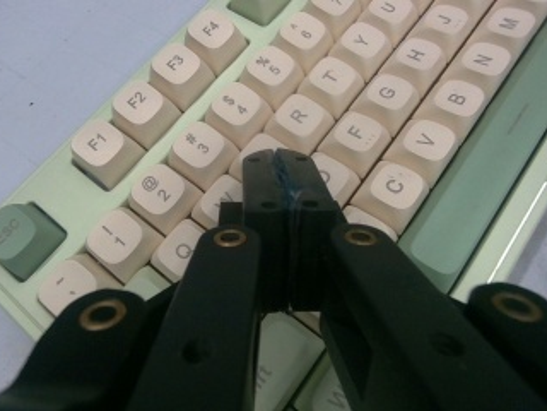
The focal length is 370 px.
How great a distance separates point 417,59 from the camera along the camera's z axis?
0.419 feet

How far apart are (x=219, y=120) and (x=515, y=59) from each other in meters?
0.103

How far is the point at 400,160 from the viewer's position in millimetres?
115

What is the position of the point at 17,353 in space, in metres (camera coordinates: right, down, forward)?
(-0.093, 0.054, 0.130)

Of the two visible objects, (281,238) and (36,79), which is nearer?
(281,238)

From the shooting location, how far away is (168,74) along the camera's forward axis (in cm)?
12.5

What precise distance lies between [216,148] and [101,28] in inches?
5.25

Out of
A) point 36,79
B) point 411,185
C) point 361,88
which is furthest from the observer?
point 36,79

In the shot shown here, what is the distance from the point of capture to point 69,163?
0.124m

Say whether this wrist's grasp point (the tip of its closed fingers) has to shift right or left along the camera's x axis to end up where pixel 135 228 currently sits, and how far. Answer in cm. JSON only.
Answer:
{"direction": "left", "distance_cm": 4.0}

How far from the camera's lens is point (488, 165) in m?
0.112

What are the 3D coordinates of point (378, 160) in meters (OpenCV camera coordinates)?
(0.033, -0.015, 0.120)

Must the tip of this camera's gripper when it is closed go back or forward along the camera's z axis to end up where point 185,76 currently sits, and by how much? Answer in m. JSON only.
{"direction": "forward", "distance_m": 0.018}

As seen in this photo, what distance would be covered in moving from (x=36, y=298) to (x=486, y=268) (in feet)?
0.433

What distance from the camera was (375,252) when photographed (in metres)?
0.074

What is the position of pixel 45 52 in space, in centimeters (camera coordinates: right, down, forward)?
(-12.3, -8.2, 19.2)

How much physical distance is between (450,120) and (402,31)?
4.1 centimetres

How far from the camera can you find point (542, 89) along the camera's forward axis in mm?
121

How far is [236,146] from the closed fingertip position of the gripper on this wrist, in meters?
0.023

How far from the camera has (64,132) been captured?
16.9 centimetres

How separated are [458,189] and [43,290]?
122 mm

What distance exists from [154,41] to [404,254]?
0.170 m

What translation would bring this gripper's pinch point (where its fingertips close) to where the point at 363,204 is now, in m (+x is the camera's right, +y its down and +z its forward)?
(0.027, 0.004, 0.002)

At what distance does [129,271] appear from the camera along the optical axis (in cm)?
10.6

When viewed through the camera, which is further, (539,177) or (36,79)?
(36,79)

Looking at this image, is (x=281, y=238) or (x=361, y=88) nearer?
(x=281, y=238)

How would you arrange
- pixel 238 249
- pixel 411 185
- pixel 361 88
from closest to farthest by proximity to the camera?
1. pixel 238 249
2. pixel 411 185
3. pixel 361 88
